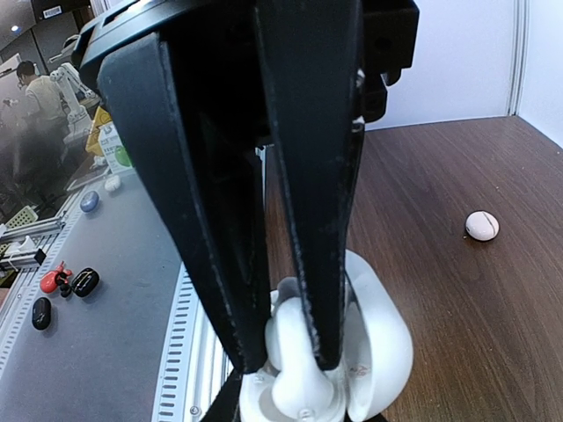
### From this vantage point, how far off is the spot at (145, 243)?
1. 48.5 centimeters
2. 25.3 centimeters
1

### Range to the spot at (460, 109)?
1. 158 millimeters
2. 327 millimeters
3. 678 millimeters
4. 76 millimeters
3

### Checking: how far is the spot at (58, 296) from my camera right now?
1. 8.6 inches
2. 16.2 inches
2

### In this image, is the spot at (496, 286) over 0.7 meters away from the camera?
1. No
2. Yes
1

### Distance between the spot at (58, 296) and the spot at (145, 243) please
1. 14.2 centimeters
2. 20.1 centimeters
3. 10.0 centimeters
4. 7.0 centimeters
2

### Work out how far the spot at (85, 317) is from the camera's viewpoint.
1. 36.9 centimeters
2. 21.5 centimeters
1

